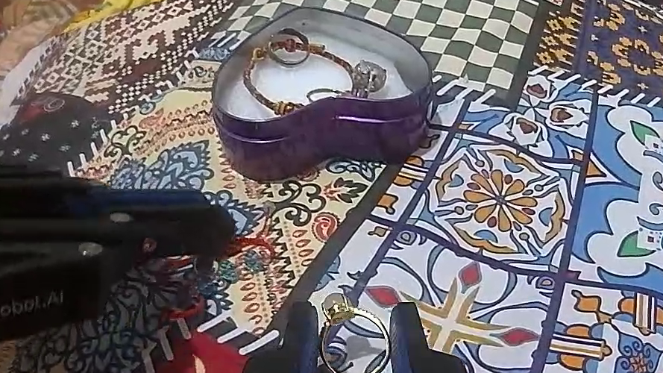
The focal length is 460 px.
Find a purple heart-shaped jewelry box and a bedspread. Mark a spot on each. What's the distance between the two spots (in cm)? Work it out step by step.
Purple heart-shaped jewelry box: at (342, 127), depth ≈ 19.6 cm
Bedspread: at (603, 224), depth ≈ 17.4 cm
Offset in the image plane ≈ 11.8 cm
Depth offset = 19.6 - 17.4 = 2.2 cm
Total distance = √(offset in the image plane² + depth offset²) = √(11.8² + 2.2²) = 12.0 cm
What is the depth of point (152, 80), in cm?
29.0
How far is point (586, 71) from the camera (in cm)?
23.9
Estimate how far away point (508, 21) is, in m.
0.260
